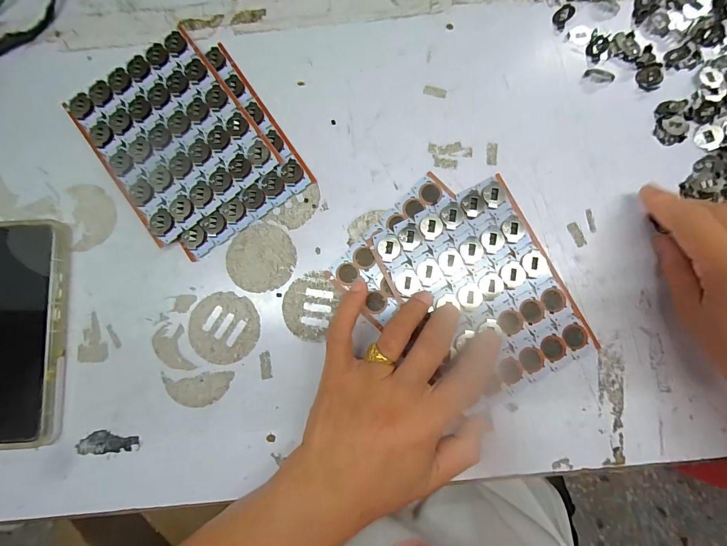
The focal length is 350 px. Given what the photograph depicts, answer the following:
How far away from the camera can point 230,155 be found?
27.6 centimetres

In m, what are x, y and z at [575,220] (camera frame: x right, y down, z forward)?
(0.167, -0.041, 0.272)

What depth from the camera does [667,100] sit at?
282mm

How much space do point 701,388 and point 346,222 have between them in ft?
0.951

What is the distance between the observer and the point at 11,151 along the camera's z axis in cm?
28.8

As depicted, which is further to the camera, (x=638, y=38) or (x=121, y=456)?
(x=638, y=38)

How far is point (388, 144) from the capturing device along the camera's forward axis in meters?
0.283

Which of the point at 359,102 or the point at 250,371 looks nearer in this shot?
the point at 250,371

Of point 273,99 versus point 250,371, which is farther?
point 273,99

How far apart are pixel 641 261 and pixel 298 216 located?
269 mm

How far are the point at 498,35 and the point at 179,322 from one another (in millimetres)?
354

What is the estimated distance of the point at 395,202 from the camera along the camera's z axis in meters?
0.276

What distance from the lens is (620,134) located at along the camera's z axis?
284mm

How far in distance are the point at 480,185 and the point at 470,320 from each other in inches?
4.14

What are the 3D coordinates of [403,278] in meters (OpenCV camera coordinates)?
(0.030, 0.004, 0.260)

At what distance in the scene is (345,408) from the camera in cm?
21.3

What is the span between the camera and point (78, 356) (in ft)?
0.878

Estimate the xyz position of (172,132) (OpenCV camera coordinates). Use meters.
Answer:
(-0.154, -0.113, 0.280)

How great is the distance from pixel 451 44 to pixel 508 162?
0.373ft

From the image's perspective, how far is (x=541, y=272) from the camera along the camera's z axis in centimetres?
26.1
